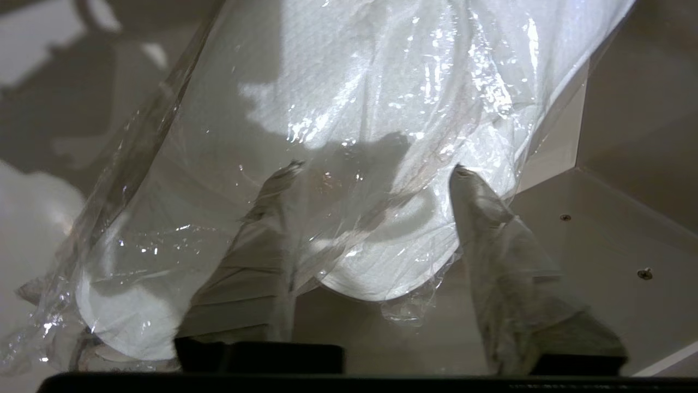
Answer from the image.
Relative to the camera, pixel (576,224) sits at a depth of 263 millimeters.
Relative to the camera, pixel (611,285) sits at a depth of 223 millimeters.
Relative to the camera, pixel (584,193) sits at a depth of 280 millimeters.
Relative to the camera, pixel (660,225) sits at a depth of 241 millimeters.
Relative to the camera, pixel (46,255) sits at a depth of 196 millimeters.
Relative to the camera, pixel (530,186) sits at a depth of 300 millimeters.
